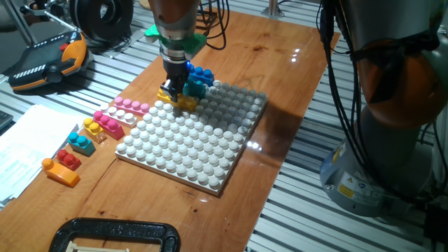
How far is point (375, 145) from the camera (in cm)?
66.0
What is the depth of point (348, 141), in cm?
70.0
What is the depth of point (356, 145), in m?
0.68
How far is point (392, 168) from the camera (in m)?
0.66
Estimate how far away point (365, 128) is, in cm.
67.9
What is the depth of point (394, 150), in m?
0.65
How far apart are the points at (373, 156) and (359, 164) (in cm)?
3.6
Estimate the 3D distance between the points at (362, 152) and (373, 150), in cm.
2.1
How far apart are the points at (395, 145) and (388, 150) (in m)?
0.01
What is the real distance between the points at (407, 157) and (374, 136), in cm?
7.3
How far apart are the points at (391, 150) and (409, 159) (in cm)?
4.3
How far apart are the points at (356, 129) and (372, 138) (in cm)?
3.7
